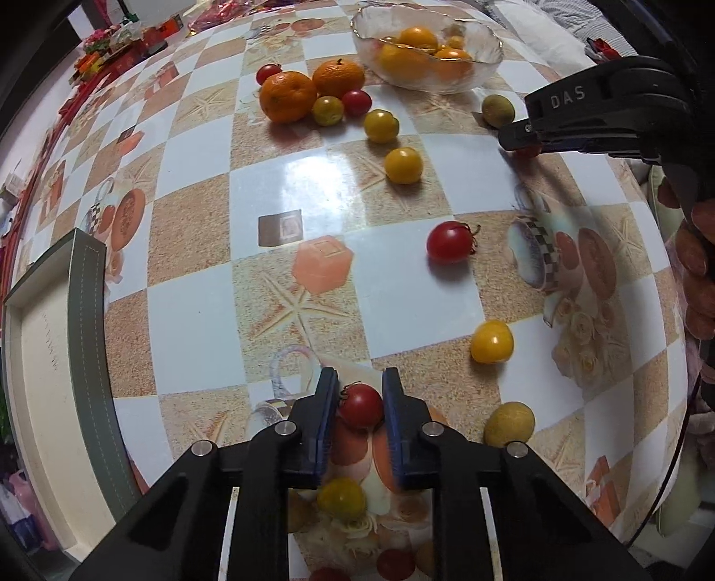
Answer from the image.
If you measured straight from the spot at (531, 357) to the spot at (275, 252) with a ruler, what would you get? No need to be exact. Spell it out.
sixteen centimetres
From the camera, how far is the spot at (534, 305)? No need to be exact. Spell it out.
fourteen centimetres
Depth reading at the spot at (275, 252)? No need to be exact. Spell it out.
fourteen centimetres
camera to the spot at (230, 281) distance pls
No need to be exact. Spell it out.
fourteen centimetres
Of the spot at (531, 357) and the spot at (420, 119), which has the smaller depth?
the spot at (531, 357)
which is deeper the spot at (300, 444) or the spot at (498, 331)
the spot at (498, 331)
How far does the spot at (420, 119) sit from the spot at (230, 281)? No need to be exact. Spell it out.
eighteen centimetres
